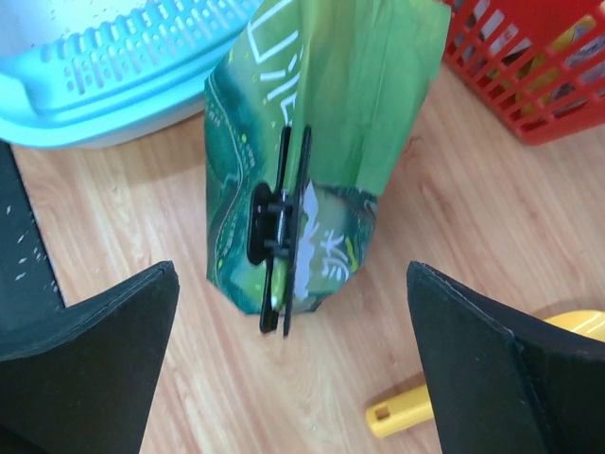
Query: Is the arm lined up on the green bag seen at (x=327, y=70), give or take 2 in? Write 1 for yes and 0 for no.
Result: 1
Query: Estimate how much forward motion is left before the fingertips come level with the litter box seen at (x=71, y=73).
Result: 19.4 cm
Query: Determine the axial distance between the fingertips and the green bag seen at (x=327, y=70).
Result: 10.7 cm
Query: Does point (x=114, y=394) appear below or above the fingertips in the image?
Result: below
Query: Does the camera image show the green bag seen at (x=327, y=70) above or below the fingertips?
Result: above
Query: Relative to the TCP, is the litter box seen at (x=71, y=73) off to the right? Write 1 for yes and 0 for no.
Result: 0
